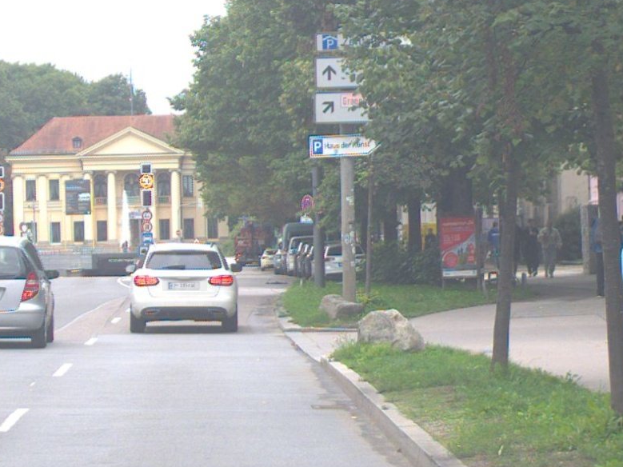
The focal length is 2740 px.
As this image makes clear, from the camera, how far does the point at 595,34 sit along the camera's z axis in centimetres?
1638

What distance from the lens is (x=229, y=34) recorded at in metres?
73.0

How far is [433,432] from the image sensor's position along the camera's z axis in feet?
61.8

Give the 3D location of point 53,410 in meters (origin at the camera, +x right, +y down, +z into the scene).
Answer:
(-2.13, 1.46, 22.56)

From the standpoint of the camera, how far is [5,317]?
37.1 metres

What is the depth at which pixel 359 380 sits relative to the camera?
88.1ft

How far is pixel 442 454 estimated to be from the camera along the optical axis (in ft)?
59.9

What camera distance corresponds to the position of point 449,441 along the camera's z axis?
57.8 ft

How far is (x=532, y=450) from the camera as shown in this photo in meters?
16.1

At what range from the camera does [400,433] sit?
19.9 metres
